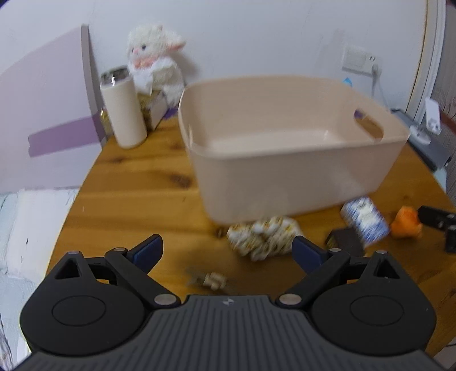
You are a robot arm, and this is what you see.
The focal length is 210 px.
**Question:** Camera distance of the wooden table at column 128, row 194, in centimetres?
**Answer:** About 30.2 cm.

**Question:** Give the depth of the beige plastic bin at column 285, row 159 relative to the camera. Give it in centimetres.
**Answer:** Approximately 17.6 cm.

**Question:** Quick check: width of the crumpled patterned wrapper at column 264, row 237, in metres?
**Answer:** It's about 0.042 m across.

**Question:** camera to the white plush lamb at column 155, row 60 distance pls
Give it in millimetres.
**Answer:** It's about 429 mm away.

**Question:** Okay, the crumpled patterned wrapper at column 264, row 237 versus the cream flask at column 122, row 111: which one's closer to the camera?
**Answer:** The crumpled patterned wrapper is the nearer one.

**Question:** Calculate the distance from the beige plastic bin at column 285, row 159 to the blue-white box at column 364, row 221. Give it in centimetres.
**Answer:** Somewhere around 15.0 cm.

